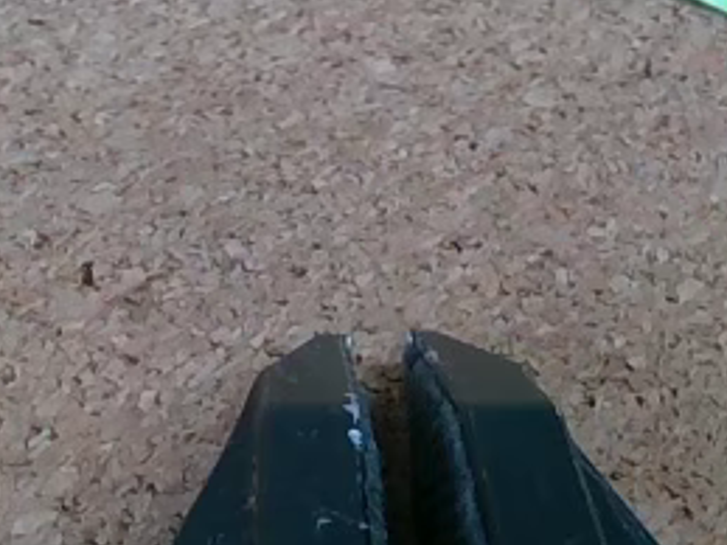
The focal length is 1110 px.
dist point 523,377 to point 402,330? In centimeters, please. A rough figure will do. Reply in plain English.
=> The straight-line distance between point 523,377 and point 402,330 is 2 centimeters.
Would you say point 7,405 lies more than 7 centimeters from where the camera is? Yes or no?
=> Yes.
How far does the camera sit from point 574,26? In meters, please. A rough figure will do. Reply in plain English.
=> The distance between the lens and point 574,26 is 0.14 meters.
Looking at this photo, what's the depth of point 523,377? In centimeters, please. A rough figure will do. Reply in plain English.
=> The camera sees point 523,377 at a depth of 9 centimeters.
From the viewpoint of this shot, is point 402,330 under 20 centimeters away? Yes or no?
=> Yes.
